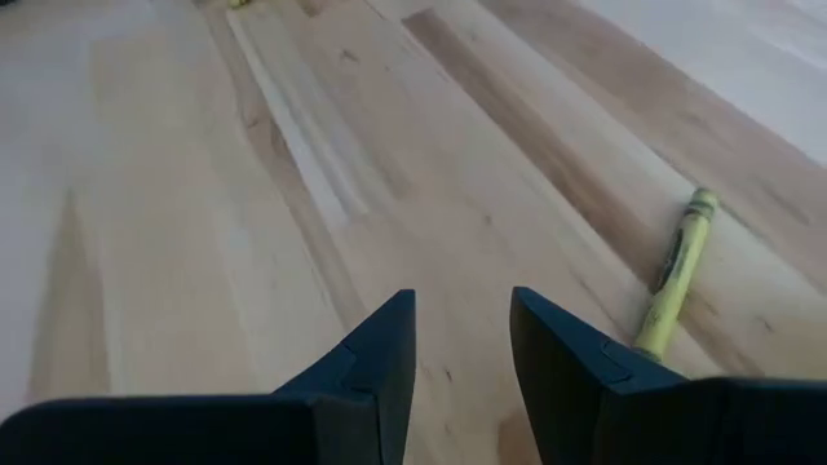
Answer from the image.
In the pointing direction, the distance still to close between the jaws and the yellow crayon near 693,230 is 0.042 m.
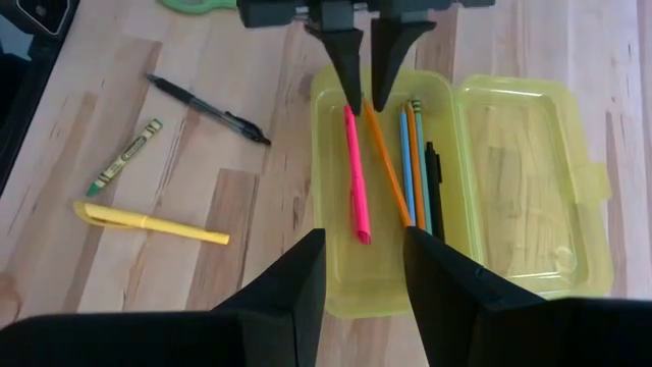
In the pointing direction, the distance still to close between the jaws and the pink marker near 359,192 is 0.187 m.
